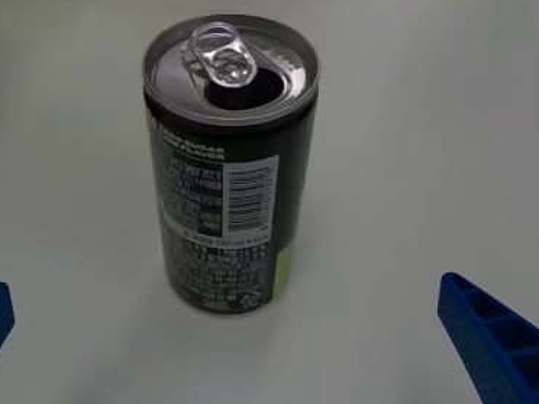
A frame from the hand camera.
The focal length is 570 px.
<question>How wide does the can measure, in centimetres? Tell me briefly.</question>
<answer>Edge to edge, the can spans 4.8 centimeters.</answer>
